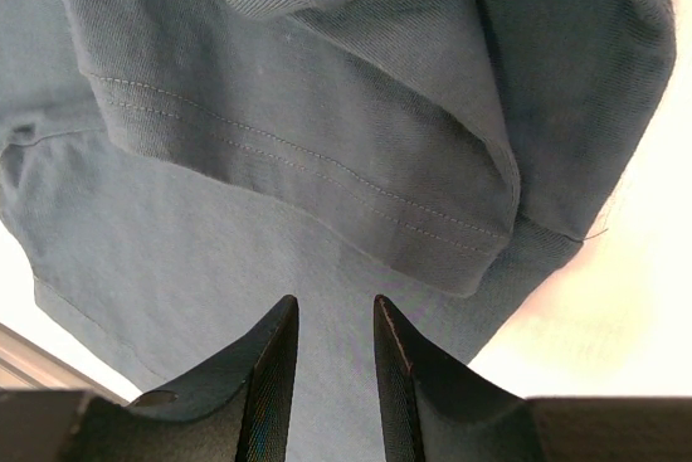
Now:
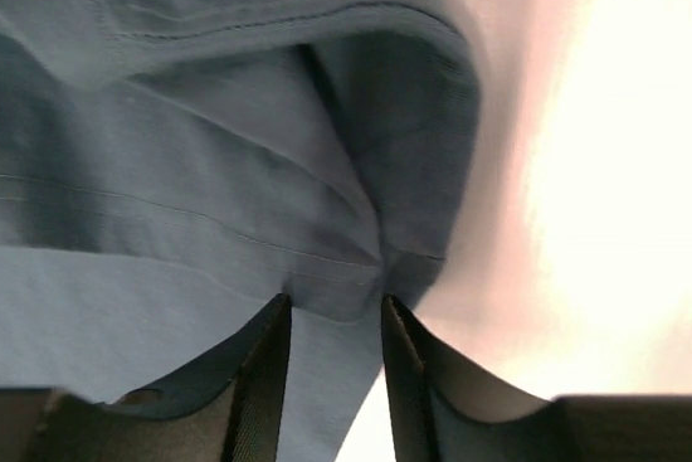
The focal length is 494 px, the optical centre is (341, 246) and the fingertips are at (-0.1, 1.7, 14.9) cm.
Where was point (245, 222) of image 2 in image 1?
[380, 173]
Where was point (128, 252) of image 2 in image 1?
[253, 187]
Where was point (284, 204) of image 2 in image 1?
[424, 160]
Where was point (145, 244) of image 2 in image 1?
[270, 183]
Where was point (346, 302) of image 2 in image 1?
[465, 271]
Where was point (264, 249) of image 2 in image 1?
[394, 203]
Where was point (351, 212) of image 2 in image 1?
[494, 178]
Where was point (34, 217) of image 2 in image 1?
[182, 135]
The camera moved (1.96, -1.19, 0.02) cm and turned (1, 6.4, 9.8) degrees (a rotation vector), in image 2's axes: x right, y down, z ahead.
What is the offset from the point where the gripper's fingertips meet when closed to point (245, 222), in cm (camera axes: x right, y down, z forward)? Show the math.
In image 1: (380, 173)
Lens distortion: small
With the camera's turn undone = (380, 173) rotated by (-1, -6.4, -9.8) degrees = (313, 181)
Parallax in x = 313 - 245 = 68 px
Pixels from centre = 313 - 341 = -28 px
Depth = (focal length * move right - pixels from centre * move ahead) / parallax = (494 * 1.96 - (-28) * 0.02) / 68 = (968.24 - (-0.56)) / 68 = 968.8 / 68 = 14.2 cm
Right of the camera = (x - centre x) * depth / focal length = (245 - 341) * 14.2 / 494 = -2.8 cm
Down from the camera = (y - centre y) * depth / focal length = (222 - 246) * 14.2 / 494 = -0.7 cm
From the fingertips = (right, down, depth) - fingertips = (-2.8, -0.7, 14.2) - (-0.1, 1.7, 14.9) = (-2.7, -2.4, -0.7) cm
Between the fingers? no
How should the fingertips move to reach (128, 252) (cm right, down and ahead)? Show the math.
In image 1: (253, 187)
Lens distortion: small
With the camera's turn undone = (253, 187) rotated by (-1, -6.4, -9.8) degrees = (187, 215)
Parallax in x = 187 - 128 = 59 px
Pixels from centre = 187 - 341 = -154 px
Depth = (focal length * move right - pixels from centre * move ahead) / parallax = (494 * 1.96 - (-154) * 0.02) / 59 = (968.24 - (-3.08)) / 59 = 971.32 / 59 = 16.5 cm
Right of the camera = (x - centre x) * depth / focal length = (128 - 341) * 16.5 / 494 = -7.1 cm
Down from the camera = (y - centre y) * depth / focal length = (252 - 246) * 16.5 / 494 = 0.2 cm
From the fingertips = (right, down, depth) - fingertips = (-7.1, 0.2, 16.5) - (-0.1, 1.7, 14.9) = (-7.0, -1.5, 1.6) cm
Between the fingers? no
